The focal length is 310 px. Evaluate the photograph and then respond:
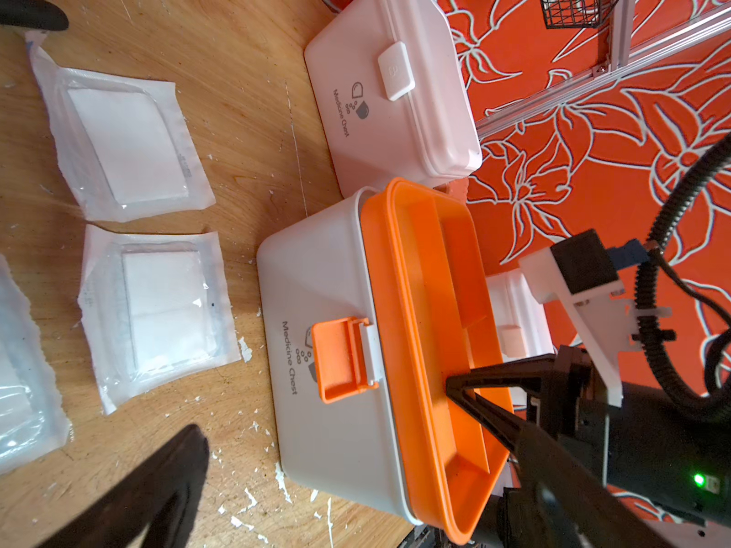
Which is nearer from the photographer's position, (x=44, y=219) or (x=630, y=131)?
(x=44, y=219)

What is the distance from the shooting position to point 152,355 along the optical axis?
0.667ft

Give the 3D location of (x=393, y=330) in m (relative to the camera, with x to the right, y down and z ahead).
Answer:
(0.018, 0.033, 0.195)

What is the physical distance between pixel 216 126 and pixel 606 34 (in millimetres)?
772

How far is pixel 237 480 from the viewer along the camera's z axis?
0.237m

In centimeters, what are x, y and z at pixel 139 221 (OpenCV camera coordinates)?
(-15.9, -3.5, 21.4)

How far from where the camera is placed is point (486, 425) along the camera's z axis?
233 millimetres

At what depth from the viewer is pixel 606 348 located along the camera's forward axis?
0.177 meters

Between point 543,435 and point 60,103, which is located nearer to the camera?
point 543,435

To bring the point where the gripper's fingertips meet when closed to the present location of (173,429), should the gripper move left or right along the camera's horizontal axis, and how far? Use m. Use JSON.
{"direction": "left", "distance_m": 0.130}

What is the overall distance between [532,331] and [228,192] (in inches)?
19.13

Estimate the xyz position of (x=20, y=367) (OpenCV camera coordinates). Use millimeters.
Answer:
(-172, 43, 152)

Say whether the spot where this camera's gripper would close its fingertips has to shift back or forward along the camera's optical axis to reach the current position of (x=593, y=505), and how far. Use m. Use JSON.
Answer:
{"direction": "back", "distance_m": 0.030}

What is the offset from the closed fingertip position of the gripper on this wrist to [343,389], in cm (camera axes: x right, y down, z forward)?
(-1.2, 1.7, 9.1)

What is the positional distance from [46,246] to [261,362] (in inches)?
6.28

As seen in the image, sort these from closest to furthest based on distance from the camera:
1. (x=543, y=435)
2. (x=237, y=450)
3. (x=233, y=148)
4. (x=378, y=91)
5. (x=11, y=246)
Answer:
(x=543, y=435), (x=11, y=246), (x=237, y=450), (x=233, y=148), (x=378, y=91)

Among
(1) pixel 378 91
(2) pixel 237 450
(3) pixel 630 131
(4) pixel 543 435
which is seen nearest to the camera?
(4) pixel 543 435

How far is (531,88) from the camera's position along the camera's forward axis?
2.429 ft

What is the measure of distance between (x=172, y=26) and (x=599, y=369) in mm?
398

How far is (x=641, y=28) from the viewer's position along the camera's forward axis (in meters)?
0.600

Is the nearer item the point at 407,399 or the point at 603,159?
the point at 407,399

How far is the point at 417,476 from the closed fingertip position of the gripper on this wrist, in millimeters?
114

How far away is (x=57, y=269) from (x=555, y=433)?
30.9 centimetres

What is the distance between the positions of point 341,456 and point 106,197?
224 millimetres

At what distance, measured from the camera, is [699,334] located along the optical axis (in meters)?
0.584

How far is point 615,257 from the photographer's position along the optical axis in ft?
0.585

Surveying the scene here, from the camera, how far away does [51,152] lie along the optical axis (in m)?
0.182
